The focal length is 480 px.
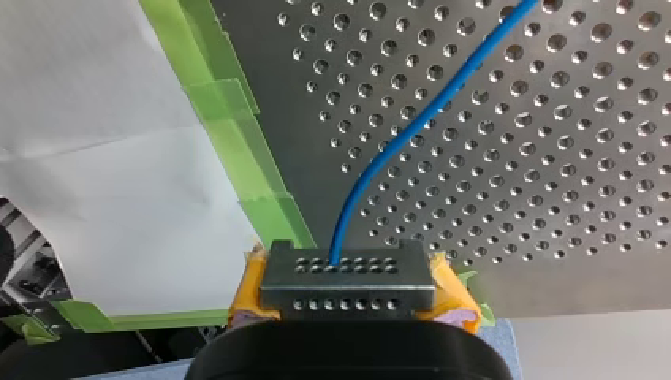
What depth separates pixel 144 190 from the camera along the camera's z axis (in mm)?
378

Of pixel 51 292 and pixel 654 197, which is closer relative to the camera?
pixel 654 197

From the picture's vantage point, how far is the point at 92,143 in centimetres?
35.9

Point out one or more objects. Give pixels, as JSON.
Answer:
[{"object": "cable", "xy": [412, 129]}]

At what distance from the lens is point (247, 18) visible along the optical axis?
0.262 metres

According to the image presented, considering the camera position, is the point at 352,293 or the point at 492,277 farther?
the point at 492,277

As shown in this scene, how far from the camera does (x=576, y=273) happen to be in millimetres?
337

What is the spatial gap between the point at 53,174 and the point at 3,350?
32.5cm

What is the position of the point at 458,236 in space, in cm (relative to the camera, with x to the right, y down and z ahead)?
(8.5, 2.3, 33.6)

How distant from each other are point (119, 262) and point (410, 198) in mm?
294

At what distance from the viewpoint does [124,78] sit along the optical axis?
0.308 m

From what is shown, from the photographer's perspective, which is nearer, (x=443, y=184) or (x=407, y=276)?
(x=407, y=276)

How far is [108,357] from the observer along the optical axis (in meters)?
0.765

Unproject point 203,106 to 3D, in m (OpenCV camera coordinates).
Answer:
(-0.086, -0.062, 0.307)

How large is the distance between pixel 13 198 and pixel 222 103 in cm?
28.0

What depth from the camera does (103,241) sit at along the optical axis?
44.3 centimetres

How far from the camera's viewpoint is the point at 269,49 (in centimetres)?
27.2
